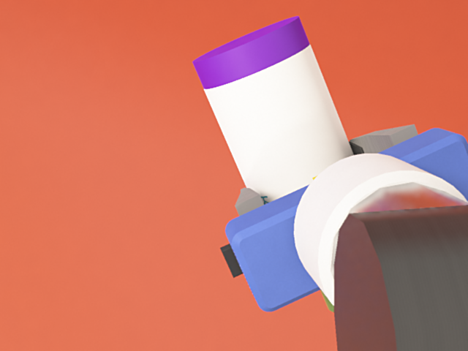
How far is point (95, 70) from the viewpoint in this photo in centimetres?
187.7

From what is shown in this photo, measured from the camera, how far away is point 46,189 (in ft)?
5.52

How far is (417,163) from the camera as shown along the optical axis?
296 mm

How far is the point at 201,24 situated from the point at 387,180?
1771mm

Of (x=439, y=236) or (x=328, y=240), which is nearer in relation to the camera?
(x=439, y=236)

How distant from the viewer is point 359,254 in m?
0.18

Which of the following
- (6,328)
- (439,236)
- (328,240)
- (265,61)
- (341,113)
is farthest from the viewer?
(341,113)

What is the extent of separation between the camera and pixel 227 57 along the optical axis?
0.36 metres

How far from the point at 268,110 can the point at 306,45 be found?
4.0cm

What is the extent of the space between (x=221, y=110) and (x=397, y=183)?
147 millimetres

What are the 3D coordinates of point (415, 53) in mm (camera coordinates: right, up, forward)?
(468, 316, 1928)

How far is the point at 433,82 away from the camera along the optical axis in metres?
1.87

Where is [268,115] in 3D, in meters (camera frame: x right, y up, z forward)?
(0.017, 0.029, 0.367)

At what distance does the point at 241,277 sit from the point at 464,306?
1.43 metres

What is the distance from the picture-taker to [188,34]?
195.1 cm

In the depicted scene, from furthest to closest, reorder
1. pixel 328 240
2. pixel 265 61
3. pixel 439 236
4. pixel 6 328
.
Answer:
pixel 6 328, pixel 265 61, pixel 328 240, pixel 439 236

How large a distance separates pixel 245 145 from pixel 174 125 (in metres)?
1.42

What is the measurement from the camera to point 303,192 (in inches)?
12.08

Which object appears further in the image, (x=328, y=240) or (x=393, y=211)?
(x=328, y=240)

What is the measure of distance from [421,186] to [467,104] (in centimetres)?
168.6

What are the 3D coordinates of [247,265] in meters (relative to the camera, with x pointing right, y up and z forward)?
(0.005, -0.035, 0.294)

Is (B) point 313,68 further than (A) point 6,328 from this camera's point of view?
No

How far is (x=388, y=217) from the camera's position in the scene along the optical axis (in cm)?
17.9
